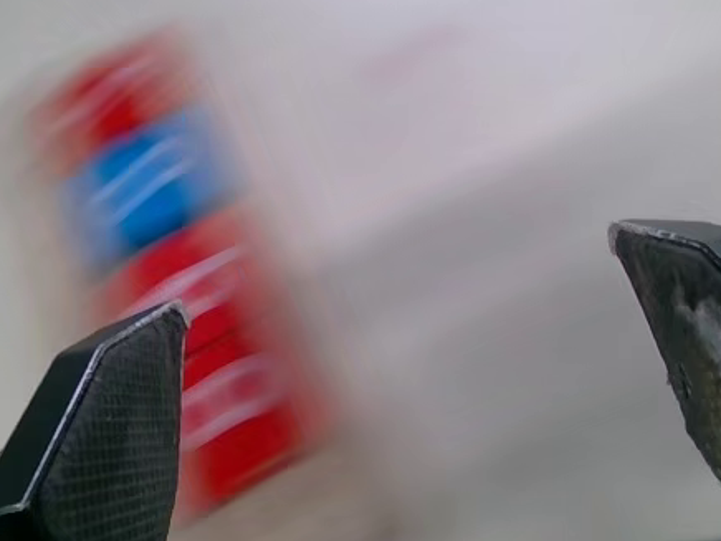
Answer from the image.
From the look of it, pixel [306, 323] is 14 centimetres from the camera.
The depth at pixel [298, 305] is 15 centimetres.
The range from the camera to pixel [229, 290] is 15 centimetres.
The straight-line distance between pixel [229, 290] and pixel [306, 323] is 2 centimetres.
Measured from the camera, pixel [447, 176] is 16 centimetres away.
The distance between the lens and pixel [192, 247] is 15 centimetres.
The depth at pixel [333, 263] is 15 centimetres.
